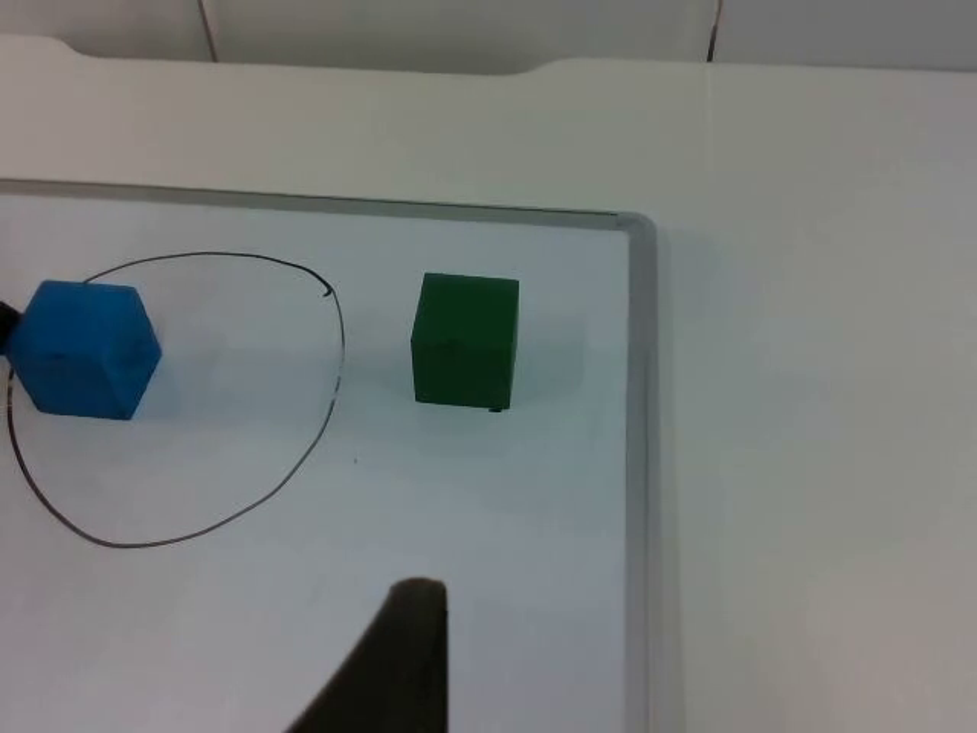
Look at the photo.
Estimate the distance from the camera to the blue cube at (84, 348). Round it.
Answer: around 44 cm
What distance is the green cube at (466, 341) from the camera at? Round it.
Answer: around 45 cm
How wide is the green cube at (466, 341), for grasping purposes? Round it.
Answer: around 5 cm
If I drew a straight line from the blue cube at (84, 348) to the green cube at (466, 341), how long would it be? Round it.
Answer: around 18 cm
